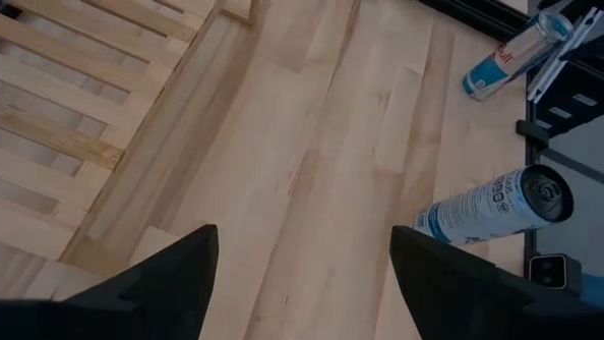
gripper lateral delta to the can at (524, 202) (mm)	right: 200
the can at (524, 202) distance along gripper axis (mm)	165
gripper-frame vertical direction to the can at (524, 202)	down
